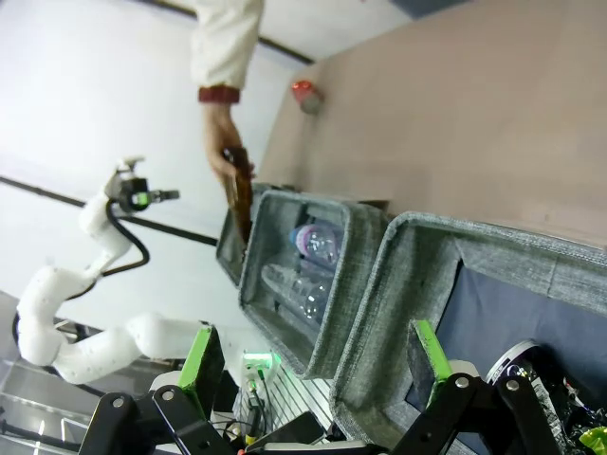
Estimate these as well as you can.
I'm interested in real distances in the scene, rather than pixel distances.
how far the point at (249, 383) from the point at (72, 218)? 100.7 centimetres
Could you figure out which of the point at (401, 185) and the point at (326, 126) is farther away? The point at (326, 126)
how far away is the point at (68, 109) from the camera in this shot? 114.1 centimetres
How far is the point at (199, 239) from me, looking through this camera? 140.2 centimetres
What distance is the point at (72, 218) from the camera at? 123.3 centimetres
